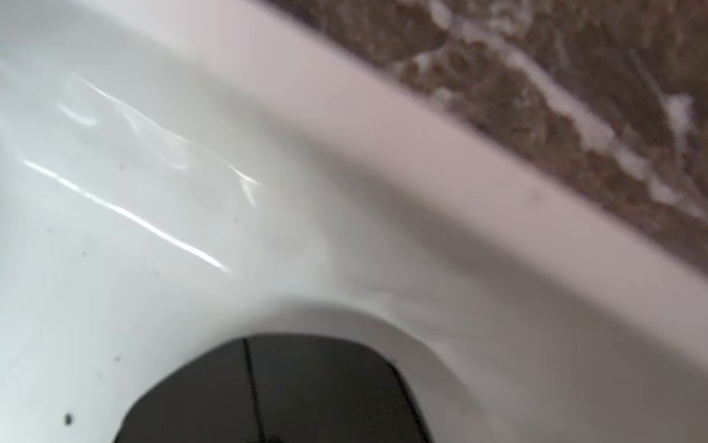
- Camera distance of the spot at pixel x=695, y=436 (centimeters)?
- About 11.5 cm.
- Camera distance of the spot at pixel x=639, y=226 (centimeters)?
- About 11.5 cm.
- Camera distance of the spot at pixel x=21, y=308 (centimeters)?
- About 8.6 cm.
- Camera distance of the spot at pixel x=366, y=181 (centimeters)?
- About 10.3 cm.
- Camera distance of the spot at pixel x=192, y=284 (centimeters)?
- About 9.3 cm.
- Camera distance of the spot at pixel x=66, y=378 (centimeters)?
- About 8.7 cm.
